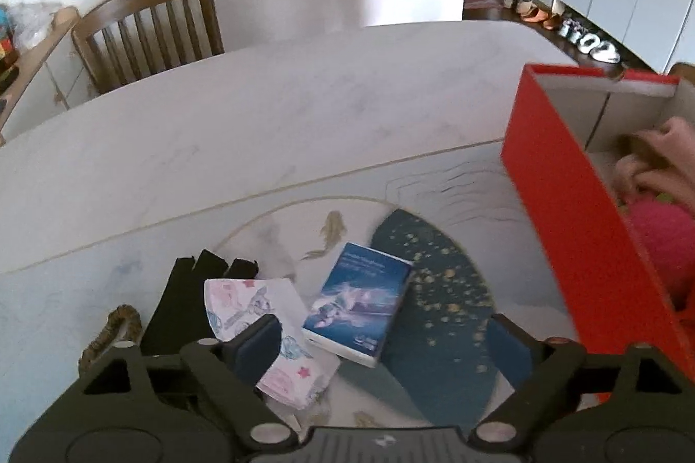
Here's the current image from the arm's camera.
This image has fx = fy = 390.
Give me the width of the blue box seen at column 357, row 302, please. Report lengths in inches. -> 2.1 inches
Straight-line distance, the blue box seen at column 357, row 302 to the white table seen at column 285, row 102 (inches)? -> 10.8 inches
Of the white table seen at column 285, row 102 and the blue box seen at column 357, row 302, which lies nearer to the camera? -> The blue box
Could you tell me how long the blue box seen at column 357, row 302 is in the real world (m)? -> 0.077 meters
